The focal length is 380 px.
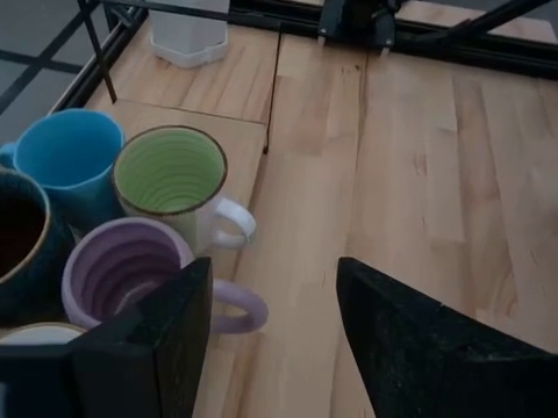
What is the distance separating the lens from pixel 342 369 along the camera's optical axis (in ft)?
1.18

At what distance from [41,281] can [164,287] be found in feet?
0.65

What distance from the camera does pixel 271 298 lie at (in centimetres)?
39.1

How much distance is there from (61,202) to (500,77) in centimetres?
68.7

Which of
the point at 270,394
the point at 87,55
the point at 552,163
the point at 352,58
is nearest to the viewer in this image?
the point at 270,394

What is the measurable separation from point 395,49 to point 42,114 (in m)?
1.69

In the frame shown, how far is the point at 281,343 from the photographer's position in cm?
36.7

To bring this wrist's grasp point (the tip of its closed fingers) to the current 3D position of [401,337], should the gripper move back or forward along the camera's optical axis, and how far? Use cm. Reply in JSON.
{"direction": "back", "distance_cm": 3.6}

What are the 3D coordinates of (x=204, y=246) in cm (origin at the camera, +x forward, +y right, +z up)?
(34.0, -6.9, -3.5)

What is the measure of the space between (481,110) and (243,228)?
1.586 feet

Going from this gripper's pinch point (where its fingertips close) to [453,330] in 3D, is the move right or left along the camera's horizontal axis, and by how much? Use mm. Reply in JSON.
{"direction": "right", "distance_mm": 29}

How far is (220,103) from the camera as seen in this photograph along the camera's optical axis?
0.55 metres

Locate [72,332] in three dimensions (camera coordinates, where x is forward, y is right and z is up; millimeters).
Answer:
(196, -113, -68)

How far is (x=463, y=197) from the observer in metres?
0.50

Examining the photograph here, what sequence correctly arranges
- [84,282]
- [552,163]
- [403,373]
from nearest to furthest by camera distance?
[403,373] → [84,282] → [552,163]

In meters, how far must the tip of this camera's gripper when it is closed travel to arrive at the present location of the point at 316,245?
0.33

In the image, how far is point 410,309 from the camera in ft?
0.24

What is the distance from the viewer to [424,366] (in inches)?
2.61

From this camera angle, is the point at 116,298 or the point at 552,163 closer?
the point at 116,298

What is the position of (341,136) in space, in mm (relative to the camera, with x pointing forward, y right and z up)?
(536, 85, 101)

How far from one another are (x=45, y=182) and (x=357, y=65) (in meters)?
0.51

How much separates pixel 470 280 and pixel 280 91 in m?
0.36

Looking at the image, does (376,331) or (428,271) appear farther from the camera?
(428,271)

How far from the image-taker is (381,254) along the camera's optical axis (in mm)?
436

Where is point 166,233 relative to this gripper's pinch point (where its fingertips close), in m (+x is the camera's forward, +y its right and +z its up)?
(0.139, -0.077, 0.003)

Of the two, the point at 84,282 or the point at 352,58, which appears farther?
the point at 352,58

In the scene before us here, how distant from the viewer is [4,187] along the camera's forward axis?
258 mm
